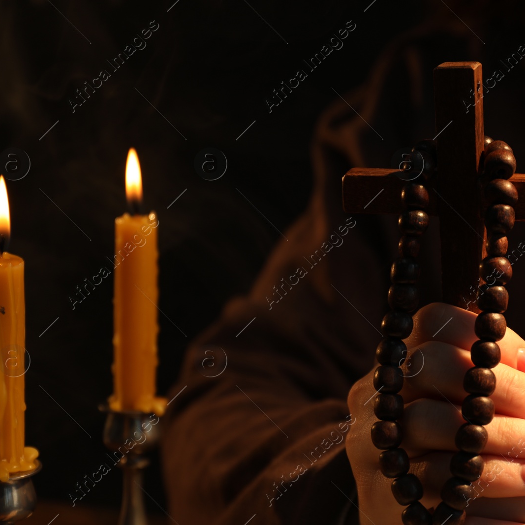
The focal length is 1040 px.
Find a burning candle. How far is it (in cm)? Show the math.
Pixel: (2, 355)
Opposite edges: (2, 178), (2, 478)
Apparent size = 478 − 178 = 300 px
True size ≈ 10.7 cm
Distance = focal length × true size / apparent size = 1040 × 10.7 / 300 = 37.1 cm
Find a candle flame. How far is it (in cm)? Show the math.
Pixel: (2, 212)
Opposite edges: (1, 174), (3, 237)
Apparent size = √((3 − 1)² + (237 − 174)²) = 63 px
True size ≈ 2.4 cm
Distance = focal length × true size / apparent size = 1040 × 2.4 / 63 = 39.6 cm
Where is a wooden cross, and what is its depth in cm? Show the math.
Pixel: (462, 182)
Opposite edges: (434, 72), (477, 310)
Apparent size = √((477 − 434)² + (310 − 72)²) = 242 px
True size ≈ 9.3 cm
Distance = focal length × true size / apparent size = 1040 × 9.3 / 242 = 40.0 cm
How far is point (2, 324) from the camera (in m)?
0.363
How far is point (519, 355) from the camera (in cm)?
42.3
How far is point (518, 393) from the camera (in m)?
0.403
